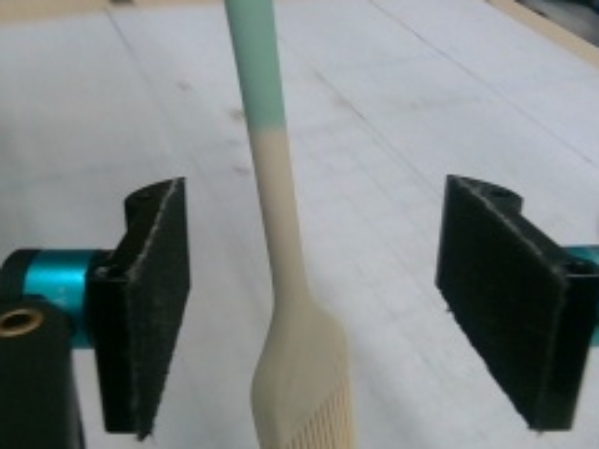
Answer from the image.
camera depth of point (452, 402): 223 millimetres
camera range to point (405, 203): 309 millimetres
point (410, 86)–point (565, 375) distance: 362 millimetres
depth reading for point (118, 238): 257 millimetres
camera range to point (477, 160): 351 millimetres
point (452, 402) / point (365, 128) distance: 192 millimetres
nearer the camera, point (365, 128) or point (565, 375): point (565, 375)
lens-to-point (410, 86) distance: 413 millimetres
